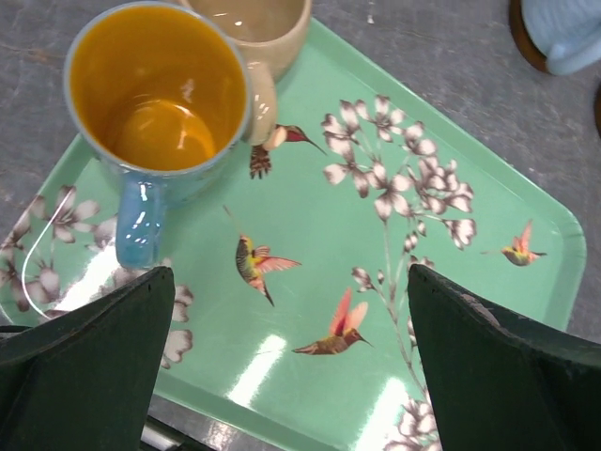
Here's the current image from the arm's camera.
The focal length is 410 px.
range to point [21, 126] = 0.268 m
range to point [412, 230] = 0.361 m
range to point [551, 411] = 0.068 m
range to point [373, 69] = 0.351 m
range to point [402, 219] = 0.358 m
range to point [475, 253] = 0.382 m
